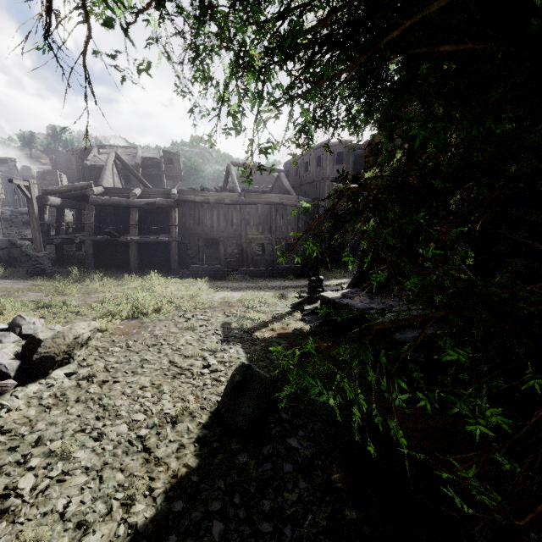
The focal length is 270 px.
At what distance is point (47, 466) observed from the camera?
12.5 feet

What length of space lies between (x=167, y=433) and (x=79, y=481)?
3.99 feet

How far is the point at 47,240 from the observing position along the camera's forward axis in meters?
16.0

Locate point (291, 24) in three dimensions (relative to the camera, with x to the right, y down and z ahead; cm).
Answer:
(11, -136, 149)

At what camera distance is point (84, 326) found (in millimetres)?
6344

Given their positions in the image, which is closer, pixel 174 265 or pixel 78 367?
pixel 78 367

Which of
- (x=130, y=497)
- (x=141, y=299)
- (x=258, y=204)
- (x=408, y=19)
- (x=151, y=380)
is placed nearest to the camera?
(x=408, y=19)

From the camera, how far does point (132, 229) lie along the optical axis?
16.2m

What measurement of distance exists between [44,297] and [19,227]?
73.0 ft

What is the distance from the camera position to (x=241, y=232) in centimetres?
2041

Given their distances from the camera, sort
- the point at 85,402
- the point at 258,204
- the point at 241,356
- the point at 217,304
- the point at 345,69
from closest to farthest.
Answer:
the point at 345,69, the point at 85,402, the point at 241,356, the point at 217,304, the point at 258,204

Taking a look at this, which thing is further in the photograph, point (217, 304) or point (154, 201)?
point (154, 201)

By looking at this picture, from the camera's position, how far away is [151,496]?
11.5ft

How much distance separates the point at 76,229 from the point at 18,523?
22521mm

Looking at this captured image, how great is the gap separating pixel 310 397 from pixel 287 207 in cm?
1757

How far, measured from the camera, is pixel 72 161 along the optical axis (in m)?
46.0

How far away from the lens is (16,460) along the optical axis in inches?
152

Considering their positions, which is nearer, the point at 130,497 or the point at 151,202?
the point at 130,497

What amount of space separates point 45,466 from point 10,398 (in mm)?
1923

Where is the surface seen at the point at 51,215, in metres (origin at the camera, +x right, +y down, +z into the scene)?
(-26.05, -6.58, 32.12)

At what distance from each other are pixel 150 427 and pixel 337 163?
2487 centimetres

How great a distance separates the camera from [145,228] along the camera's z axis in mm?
18422

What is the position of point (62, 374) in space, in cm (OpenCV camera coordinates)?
(-439, 218, 570)
